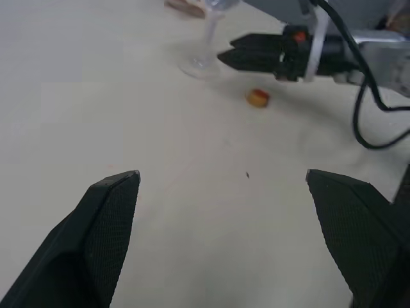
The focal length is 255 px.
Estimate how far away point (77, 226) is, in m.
0.062
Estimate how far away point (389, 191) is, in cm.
28.7
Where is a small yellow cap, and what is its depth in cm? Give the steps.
Location: (258, 97)
Edge pixels: (247, 93), (267, 103)
Apparent size = √((267 - 247)² + (103 - 93)²) = 22 px
Actual size ≈ 3.0 cm
Distance = focal length · actual size / apparent size = 255 · 3.0 / 22 = 34.8 cm
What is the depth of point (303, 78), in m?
0.283
